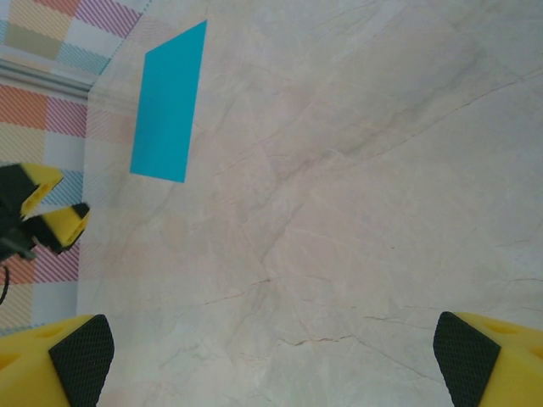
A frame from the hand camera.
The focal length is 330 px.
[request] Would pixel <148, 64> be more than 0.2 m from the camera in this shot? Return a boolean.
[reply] True
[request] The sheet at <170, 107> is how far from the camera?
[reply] 43.6 cm, roughly.
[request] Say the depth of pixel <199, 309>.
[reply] About 34.3 cm.
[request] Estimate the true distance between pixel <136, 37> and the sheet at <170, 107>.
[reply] Looks like 22.5 cm.
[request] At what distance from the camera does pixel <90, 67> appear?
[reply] About 71.6 cm.
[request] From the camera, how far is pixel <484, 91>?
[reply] It's roughly 16.3 cm from the lens.
